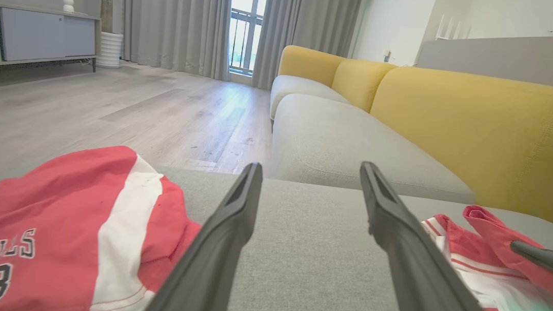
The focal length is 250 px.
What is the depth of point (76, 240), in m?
0.19
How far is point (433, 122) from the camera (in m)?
1.04
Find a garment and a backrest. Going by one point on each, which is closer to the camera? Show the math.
Garment: pixel (89, 232), depth ≈ 19.7 cm
Backrest: pixel (522, 135), depth ≈ 67.1 cm
Compare the depths: 19.7 < 67.1
Closer: garment
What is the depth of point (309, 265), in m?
0.26
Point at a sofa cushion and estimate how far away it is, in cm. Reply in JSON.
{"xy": [331, 137], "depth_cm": 79.2}
